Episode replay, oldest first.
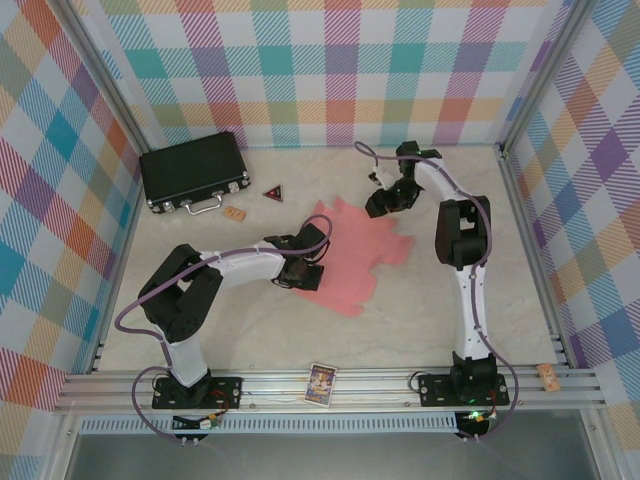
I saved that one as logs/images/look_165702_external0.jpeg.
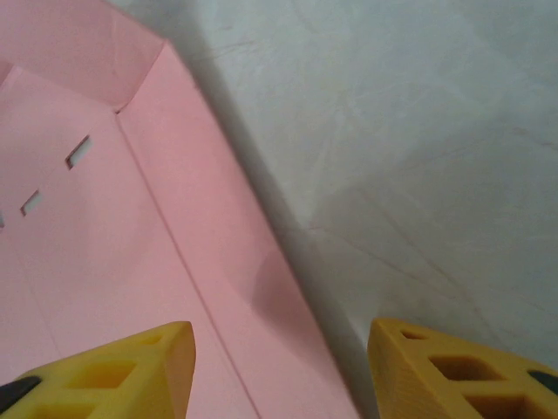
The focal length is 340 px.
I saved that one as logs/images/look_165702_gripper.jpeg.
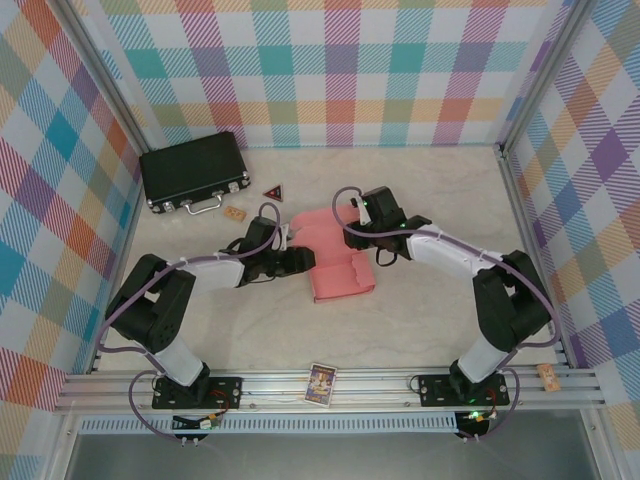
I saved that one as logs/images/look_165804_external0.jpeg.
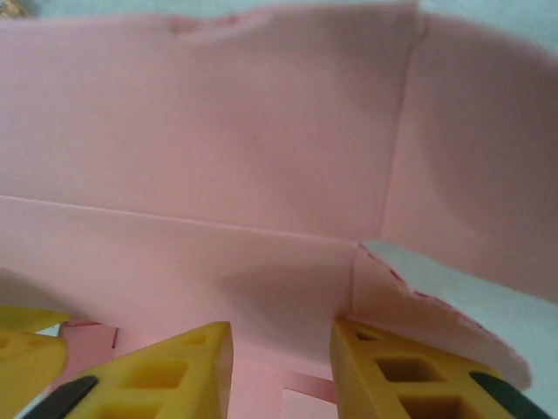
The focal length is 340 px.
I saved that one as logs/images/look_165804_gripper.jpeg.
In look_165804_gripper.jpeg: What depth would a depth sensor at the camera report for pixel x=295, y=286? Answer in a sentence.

The camera is separated from pixel x=295, y=286 by 91mm.

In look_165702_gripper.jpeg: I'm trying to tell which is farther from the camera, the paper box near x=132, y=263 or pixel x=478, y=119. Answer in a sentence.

Checking the paper box near x=132, y=263 against pixel x=478, y=119, the farther from the camera turns out to be the paper box near x=132, y=263.

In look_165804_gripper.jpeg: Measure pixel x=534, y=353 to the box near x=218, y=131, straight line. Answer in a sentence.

The vector from pixel x=534, y=353 to the box near x=218, y=131 has a length of 177mm.

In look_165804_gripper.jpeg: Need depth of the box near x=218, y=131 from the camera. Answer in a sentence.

The distance from the camera to the box near x=218, y=131 is 73mm.

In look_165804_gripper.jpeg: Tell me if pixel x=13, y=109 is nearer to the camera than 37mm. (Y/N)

N.

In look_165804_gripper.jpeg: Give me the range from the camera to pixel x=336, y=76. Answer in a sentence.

The estimated depth of pixel x=336, y=76 from the camera is 60mm.

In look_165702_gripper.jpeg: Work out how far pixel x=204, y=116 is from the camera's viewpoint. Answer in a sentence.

The estimated depth of pixel x=204, y=116 from the camera is 111mm.

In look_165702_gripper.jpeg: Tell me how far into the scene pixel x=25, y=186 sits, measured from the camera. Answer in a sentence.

The estimated depth of pixel x=25, y=186 from the camera is 163mm.

